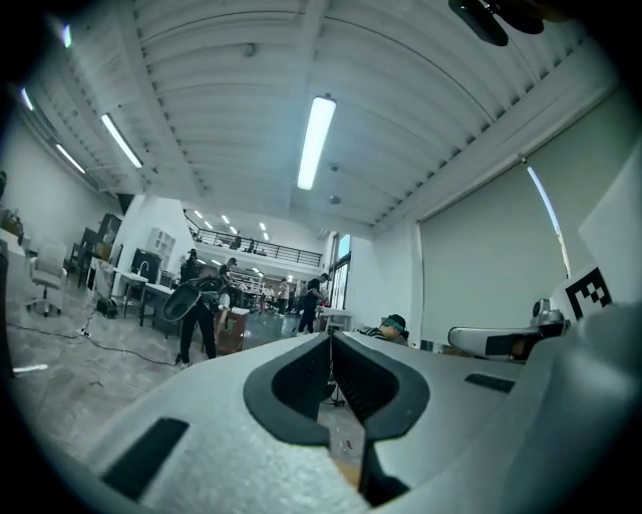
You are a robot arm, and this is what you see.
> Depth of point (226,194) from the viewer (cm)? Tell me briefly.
From the viewpoint of this photo, point (226,194) is 262.0 cm away.
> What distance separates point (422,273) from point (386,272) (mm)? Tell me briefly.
The segment joining point (422,273) and point (386,272) has a length of 664 mm.
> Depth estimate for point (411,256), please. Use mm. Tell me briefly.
The z-distance from the camera to point (411,256) is 2076 mm.
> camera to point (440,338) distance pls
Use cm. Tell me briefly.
In this image, the depth of point (440,338) is roughly 148.8 cm.
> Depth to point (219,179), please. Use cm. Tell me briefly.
Measured from the camera, point (219,179) is 223.3 cm away.
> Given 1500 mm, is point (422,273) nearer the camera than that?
No.
